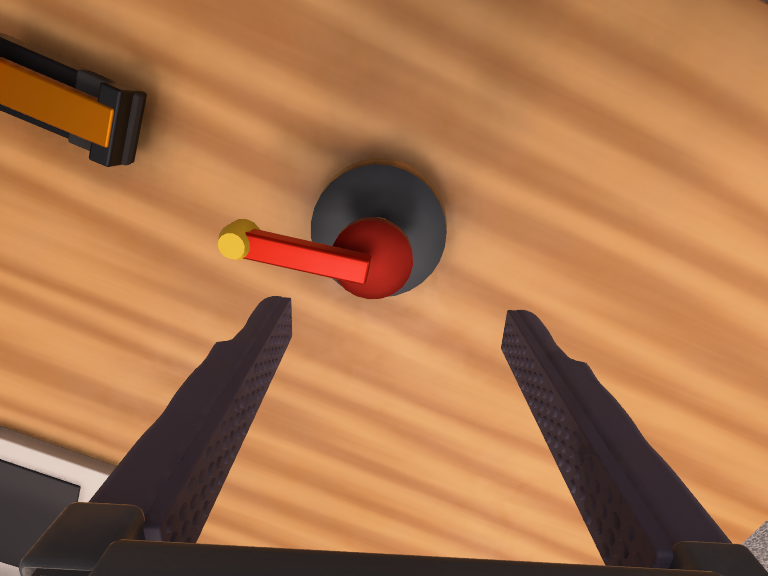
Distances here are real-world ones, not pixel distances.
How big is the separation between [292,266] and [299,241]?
0.01 meters

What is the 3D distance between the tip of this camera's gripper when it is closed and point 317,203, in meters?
0.16

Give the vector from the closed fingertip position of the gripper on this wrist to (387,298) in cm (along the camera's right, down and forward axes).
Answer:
(-0.3, -0.5, 18.7)

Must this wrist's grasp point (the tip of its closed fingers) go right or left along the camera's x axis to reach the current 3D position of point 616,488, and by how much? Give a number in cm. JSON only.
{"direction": "right", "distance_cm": 4.0}

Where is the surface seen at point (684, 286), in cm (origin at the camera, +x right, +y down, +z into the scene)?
(23.3, -0.1, 33.9)

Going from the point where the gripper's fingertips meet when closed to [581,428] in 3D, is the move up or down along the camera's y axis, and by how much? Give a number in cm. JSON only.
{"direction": "down", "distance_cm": 1.9}

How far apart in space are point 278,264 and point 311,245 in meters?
0.02

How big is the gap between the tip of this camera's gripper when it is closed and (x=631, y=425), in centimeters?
8.6

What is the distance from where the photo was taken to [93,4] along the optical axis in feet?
0.94

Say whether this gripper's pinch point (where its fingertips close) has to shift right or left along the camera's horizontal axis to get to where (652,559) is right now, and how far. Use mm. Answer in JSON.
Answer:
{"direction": "right", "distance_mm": 39}

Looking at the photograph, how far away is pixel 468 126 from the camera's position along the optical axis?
0.30 meters

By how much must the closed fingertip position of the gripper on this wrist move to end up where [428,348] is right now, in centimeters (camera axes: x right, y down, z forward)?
(3.2, 3.8, 20.3)

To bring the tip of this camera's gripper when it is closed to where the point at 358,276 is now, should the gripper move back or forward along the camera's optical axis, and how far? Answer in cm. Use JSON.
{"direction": "forward", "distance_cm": 6.4}

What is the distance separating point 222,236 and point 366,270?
0.248ft

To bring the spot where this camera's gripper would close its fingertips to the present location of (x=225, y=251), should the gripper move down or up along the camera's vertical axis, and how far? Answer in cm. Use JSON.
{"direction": "up", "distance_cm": 3.2}

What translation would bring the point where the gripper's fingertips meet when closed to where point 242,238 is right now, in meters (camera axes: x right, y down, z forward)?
(-0.078, -0.039, 0.056)

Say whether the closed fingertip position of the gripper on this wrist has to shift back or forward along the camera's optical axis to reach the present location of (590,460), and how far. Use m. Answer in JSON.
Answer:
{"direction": "back", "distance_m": 0.073}

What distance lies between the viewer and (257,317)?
145 mm

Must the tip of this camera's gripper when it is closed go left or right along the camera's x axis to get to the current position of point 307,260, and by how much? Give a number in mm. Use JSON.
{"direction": "left", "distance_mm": 46}

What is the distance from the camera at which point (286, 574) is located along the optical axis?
0.176 feet
